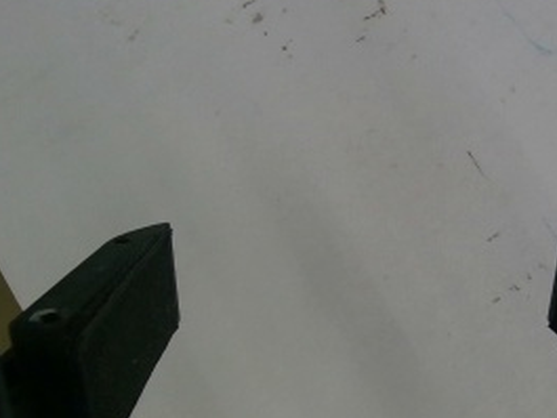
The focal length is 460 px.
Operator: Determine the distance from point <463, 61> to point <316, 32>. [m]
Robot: approx 0.081 m
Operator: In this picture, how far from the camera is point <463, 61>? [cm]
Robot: Close to 23.8 cm.
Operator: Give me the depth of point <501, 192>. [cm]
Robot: Roughly 22.6 cm from the viewpoint.
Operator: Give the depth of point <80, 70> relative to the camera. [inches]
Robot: That's 10.2 in.
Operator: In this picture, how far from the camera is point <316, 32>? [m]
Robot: Close to 0.248 m.
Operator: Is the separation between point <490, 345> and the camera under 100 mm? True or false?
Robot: False
